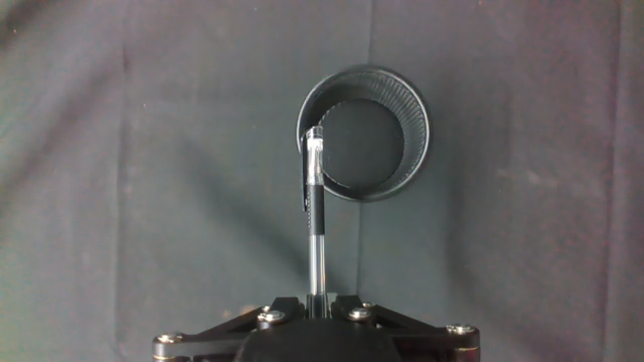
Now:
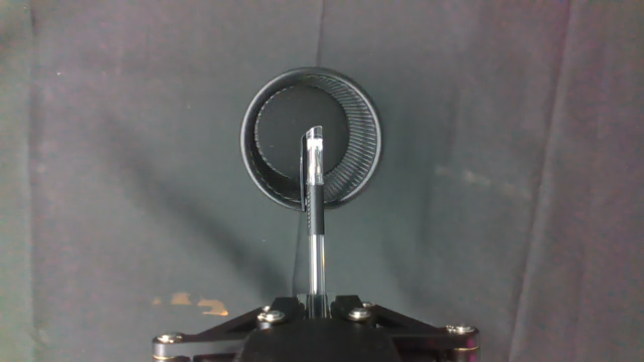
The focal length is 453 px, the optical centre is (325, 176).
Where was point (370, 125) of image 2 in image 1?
[419, 121]
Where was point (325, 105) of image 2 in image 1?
[378, 115]
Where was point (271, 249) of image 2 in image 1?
[333, 259]
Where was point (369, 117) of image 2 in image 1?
[417, 108]
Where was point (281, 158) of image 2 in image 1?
[338, 168]
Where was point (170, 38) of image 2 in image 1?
[236, 68]
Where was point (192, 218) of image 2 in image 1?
[258, 230]
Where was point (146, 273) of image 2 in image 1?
[217, 284]
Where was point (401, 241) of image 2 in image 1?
[466, 248]
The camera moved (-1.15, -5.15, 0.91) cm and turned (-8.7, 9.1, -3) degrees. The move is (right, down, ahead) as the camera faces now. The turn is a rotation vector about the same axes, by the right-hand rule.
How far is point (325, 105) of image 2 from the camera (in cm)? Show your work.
In image 1: (378, 115)
Lens distortion: small
With the camera's turn undone = (378, 115) rotated by (8.7, -9.1, 3) degrees = (311, 45)
Disparity in y = 45 - 105 = -60 px
Pixels from centre = 45 - 176 = -131 px
Depth = (focal length * move down - pixels from centre * move ahead) / disparity = (453 * (-5.15) - (-131) * 0.91) / (-60) = (-2332.95 - (-119.21)) / (-60) = -2213.74 / (-60) = 36.9 cm
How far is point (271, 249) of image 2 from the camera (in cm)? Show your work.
In image 1: (333, 259)
Lens distortion: small
With the camera's turn undone = (333, 259) rotated by (8.7, -9.1, 3) degrees = (258, 188)
Disparity in y = 188 - 249 = -61 px
Pixels from centre = 188 - 176 = 12 px
Depth = (focal length * move down - pixels from centre * move ahead) / disparity = (453 * (-5.15) - 12 * 0.91) / (-61) = (-2332.95 - 10.92) / (-61) = -2343.87 / (-61) = 38.4 cm
